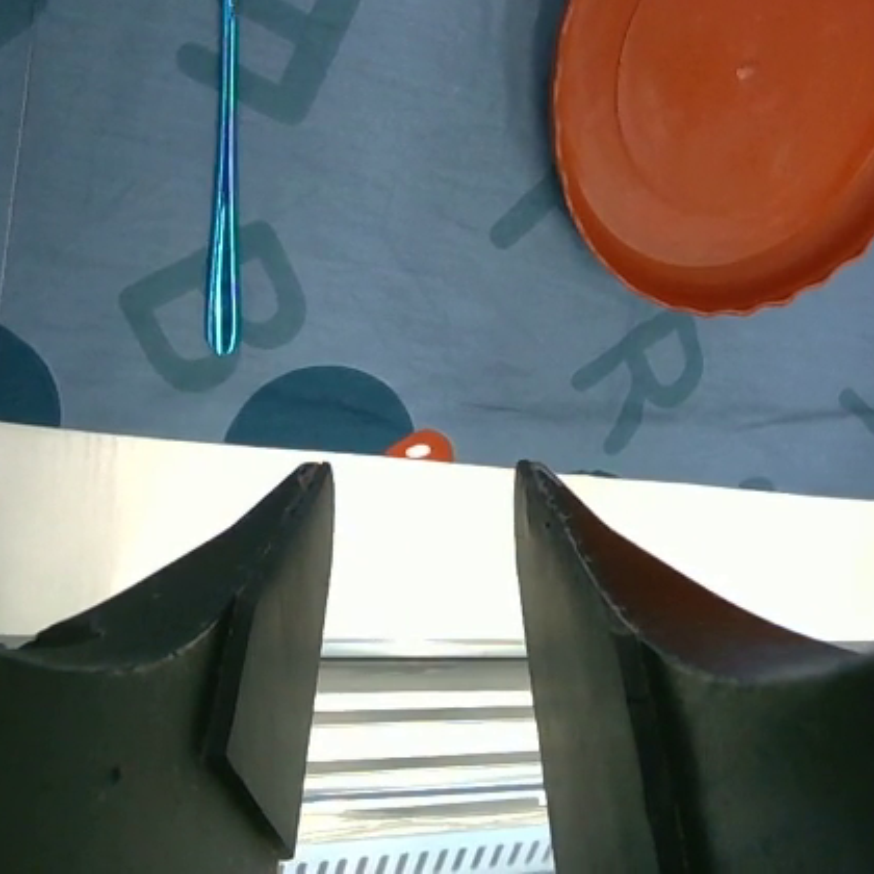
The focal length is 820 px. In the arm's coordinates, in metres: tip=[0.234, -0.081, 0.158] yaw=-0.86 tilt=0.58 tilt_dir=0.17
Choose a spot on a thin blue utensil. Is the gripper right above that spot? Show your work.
Thin blue utensil: at (223, 321)
Going straight down, the gripper lands at: (291, 283)
Error right in the image: about -0.024 m
Error up in the image: about -0.011 m
Image right, in the arm's axes = (cos(yaw), sin(yaw)) = (cos(-0.86), sin(-0.86)) = (0.652, -0.758)
Image up, in the arm's axes = (-sin(yaw), cos(yaw)) = (0.758, 0.652)
Move = error right * image right + error up * image up = -0.024 * (0.652, -0.758) + (-0.011) * (0.758, 0.652) = (-0.024, 0.011) m
New position = tip + move = (0.234, -0.081) + (-0.024, 0.011) = (0.210, -0.070) m
Distance to move = sqrt((-0.024)^2 + 0.011^2) = 0.026 m
Lined up (within 0.02 m)? 0.026 >= 0.02, so no
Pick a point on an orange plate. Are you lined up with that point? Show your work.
Orange plate: at (773, 36)
Going straight down, the gripper lands at: (291, 283)
Error right in the image: about 0.175 m
Error up in the image: about 0.078 m
Image right, in the arm's axes = (cos(yaw), sin(yaw)) = (cos(-0.86), sin(-0.86)) = (0.652, -0.758)
Image up, in the arm's axes = (-sin(yaw), cos(yaw)) = (0.758, 0.652)
Move = error right * image right + error up * image up = 0.175 * (0.652, -0.758) + 0.078 * (0.758, 0.652) = (0.173, -0.082) m
New position = tip + move = (0.234, -0.081) + (0.173, -0.082) = (0.407, -0.163) m
Distance to move = sqrt(0.173^2 + (-0.082)^2) = 0.191 m
Lined up (within 0.02 m)? 0.191 >= 0.02, so no
